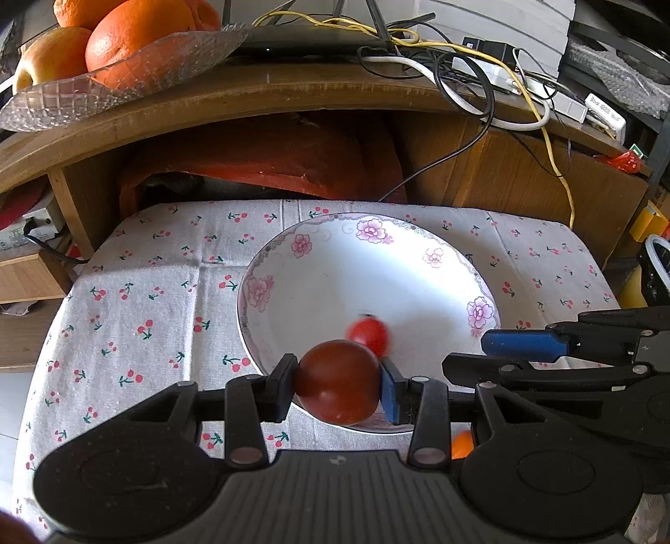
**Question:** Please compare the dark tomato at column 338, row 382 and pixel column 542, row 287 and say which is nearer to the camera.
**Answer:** The dark tomato at column 338, row 382

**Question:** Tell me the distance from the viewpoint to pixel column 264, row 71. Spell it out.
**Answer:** Twenty-one centimetres

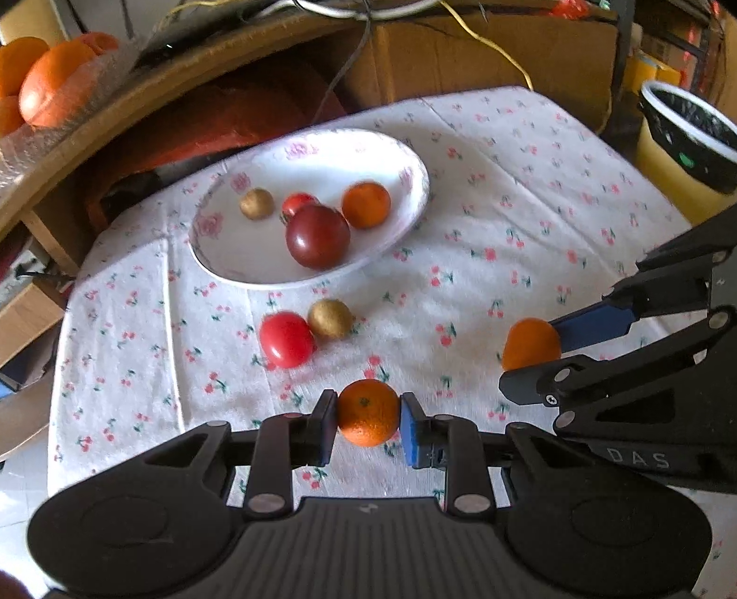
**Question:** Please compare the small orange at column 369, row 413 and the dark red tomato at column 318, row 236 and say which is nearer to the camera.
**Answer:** The small orange

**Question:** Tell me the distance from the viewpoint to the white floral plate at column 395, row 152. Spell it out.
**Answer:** Twenty-seven centimetres

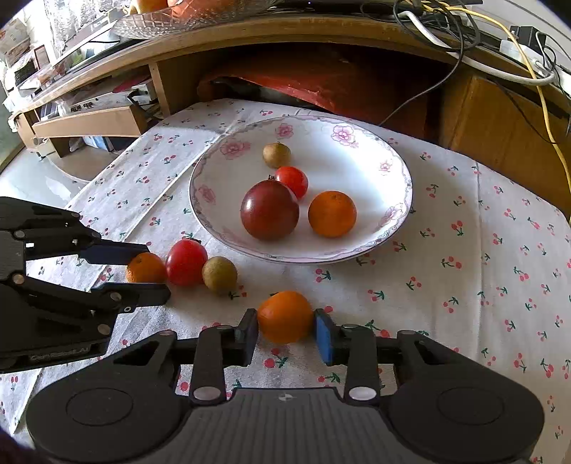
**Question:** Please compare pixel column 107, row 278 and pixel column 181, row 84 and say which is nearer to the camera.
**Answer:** Pixel column 107, row 278

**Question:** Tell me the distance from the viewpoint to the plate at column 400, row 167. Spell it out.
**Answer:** Twenty-one centimetres

